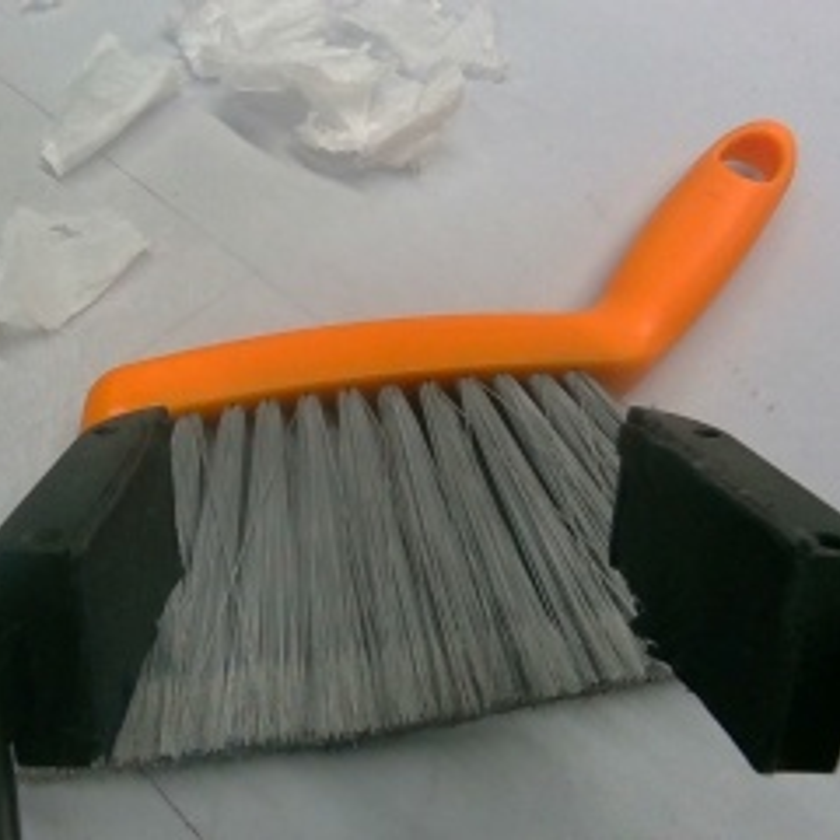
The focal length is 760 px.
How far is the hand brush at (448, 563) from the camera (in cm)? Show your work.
Real size ≈ 7.8 cm
Edges: (355, 322), (505, 710)
Size in the image = √((505 - 355)² + (710 - 322)²) = 416 px
Distance = focal length × real size / size in the image = 760 × 7.8 / 416 = 14.2 cm
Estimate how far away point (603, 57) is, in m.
0.249
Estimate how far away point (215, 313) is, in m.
0.182
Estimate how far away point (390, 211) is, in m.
0.204
